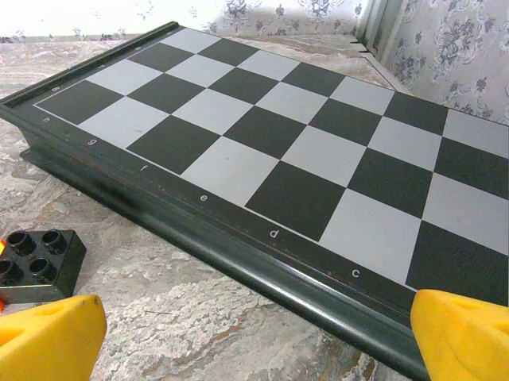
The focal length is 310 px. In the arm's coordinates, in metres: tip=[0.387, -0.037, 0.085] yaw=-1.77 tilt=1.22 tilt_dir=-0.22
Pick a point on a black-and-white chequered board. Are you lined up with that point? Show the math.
Black-and-white chequered board: at (387, 178)
Spot straight below the gripper: (252, 370)
Gap right in the image ≈ 0.074 m
Gap up in the image ≈ 0.083 m
Image right, in the arm's axes = (cos(yaw), sin(yaw)) = (cos(-1.77), sin(-1.77)) = (-0.198, -0.980)
Image up, in the arm's axes = (-sin(yaw), cos(yaw)) = (0.980, -0.198)
Move = gap right × image right + gap up × image up = 0.074 × (-0.198, -0.980) + 0.083 × (0.980, -0.198) = (0.067, -0.089) m
New position = tip + move = (0.387, -0.037) + (0.067, -0.089) = (0.454, -0.126) m
Distance to move = √(0.067² + (-0.089)²) = 0.111 m
Lined up (within 0.02 m)? 0.111 ≥ 0.02, so no
